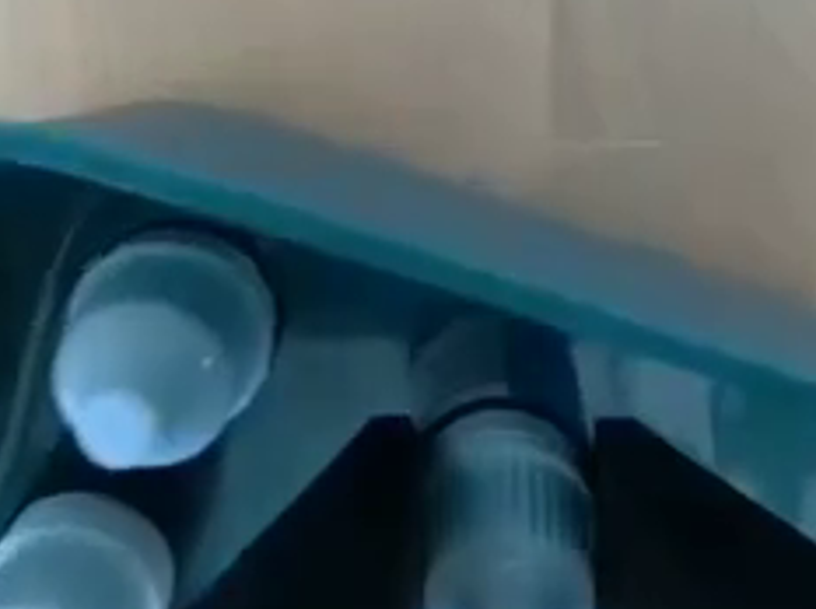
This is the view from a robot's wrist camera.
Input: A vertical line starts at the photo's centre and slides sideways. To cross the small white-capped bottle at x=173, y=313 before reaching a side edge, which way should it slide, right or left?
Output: Left.
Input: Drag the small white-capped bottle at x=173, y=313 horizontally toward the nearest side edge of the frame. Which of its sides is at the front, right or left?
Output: Left.
